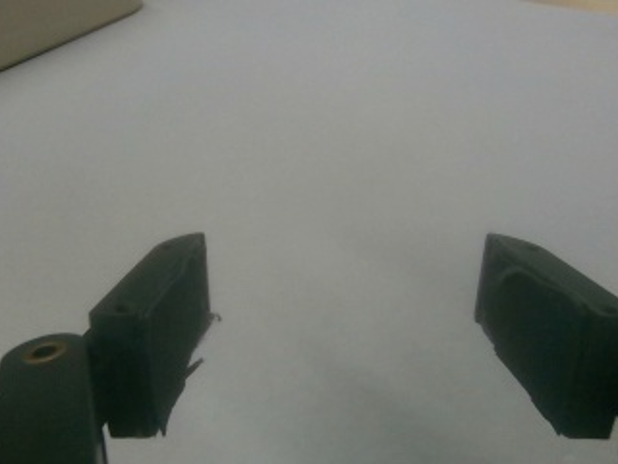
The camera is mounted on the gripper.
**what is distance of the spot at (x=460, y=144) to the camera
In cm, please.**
23.6 cm.

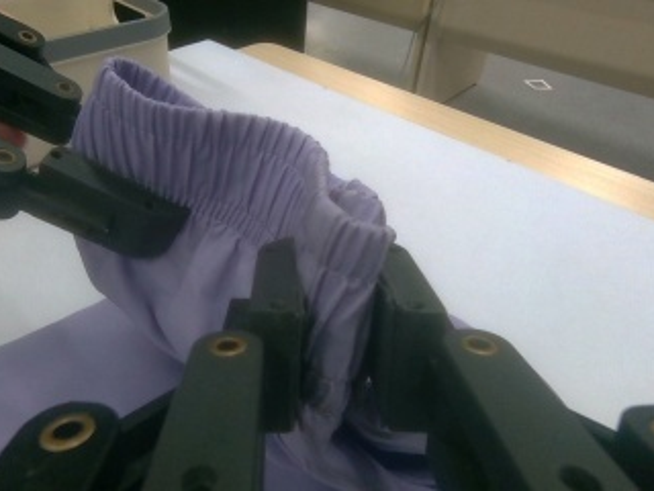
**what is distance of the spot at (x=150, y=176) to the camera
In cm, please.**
10.7 cm.

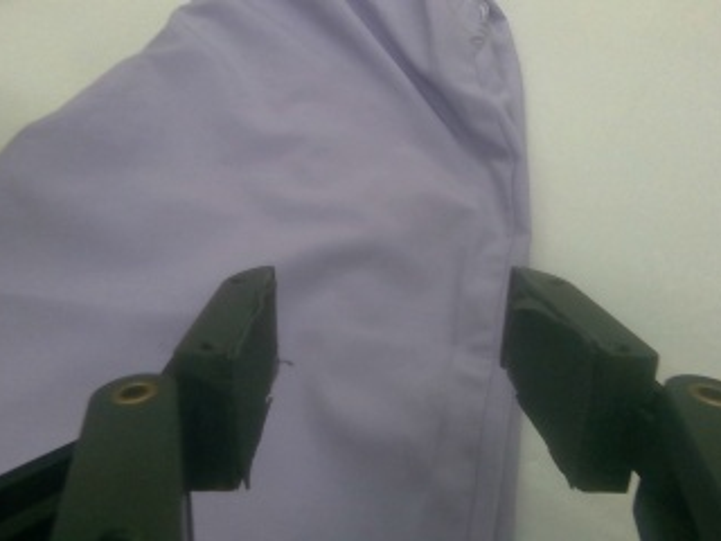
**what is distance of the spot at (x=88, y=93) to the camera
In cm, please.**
20.8 cm.

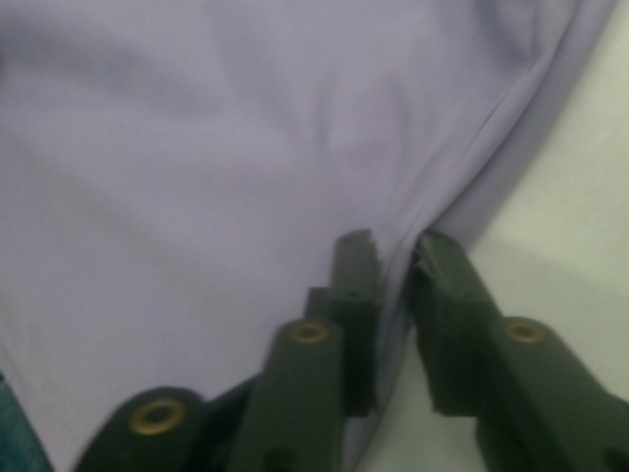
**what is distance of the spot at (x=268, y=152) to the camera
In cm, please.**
12.2 cm.

